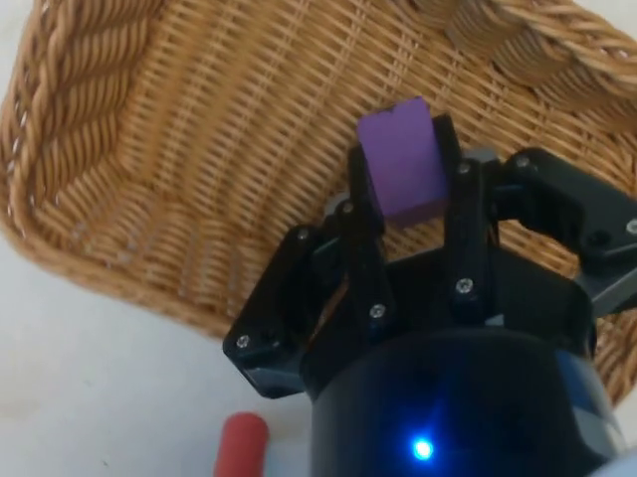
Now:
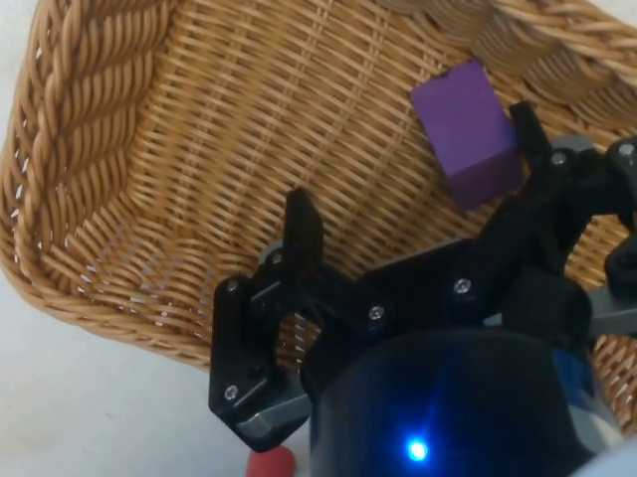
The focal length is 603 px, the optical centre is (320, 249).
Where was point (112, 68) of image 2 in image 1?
[111, 29]
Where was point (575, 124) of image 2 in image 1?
[537, 105]
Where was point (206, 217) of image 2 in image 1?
[192, 183]
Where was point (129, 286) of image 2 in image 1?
[117, 245]
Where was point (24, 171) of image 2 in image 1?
[22, 124]
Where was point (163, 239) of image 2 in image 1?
[149, 203]
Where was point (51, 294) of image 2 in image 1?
[42, 247]
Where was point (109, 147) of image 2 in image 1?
[102, 108]
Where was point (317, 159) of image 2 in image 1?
[298, 130]
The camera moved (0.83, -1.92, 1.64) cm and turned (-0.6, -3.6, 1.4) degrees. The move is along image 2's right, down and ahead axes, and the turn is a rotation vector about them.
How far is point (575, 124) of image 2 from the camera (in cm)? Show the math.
Same point in image 1: (537, 105)
Lens distortion: small
With the camera's turn undone = (537, 105) rotated by (0.6, 3.6, -1.4) degrees = (578, 89)
Disparity in y = 89 - 124 = -35 px
Pixels from centre = 89 - 249 = -160 px
Depth = (focal length * move down - pixels from centre * move ahead) / disparity = (603 * (-1.92) - (-160) * 1.64) / (-35) = (-1157.76 - (-262.4)) / (-35) = -895.36 / (-35) = 25.6 cm
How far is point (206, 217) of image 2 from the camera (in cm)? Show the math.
Same point in image 1: (192, 183)
Lens distortion: small
With the camera's turn undone = (192, 183) rotated by (0.6, 3.6, -1.4) degrees = (229, 180)
Disparity in y = 180 - 217 = -37 px
Pixels from centre = 180 - 249 = -69 px
Depth = (focal length * move down - pixels from centre * move ahead) / disparity = (603 * (-1.92) - (-69) * 1.64) / (-37) = (-1157.76 - (-113.16)) / (-37) = -1044.6 / (-37) = 28.2 cm
